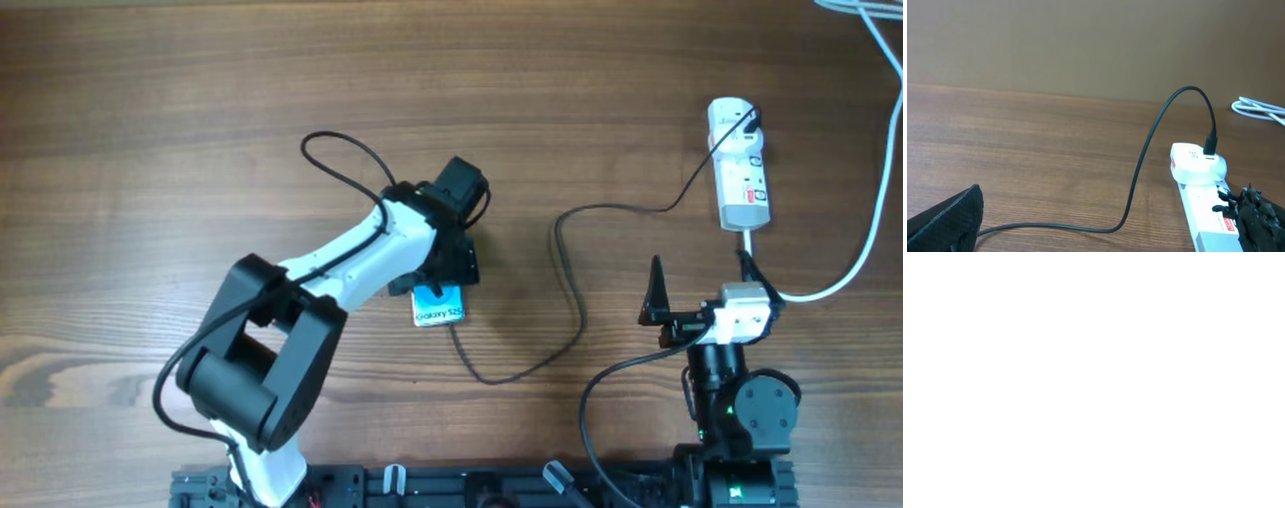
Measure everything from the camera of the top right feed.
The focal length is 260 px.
Distance from the claw tips to the socket at column 1214, row 211 is estimated at 261 mm.
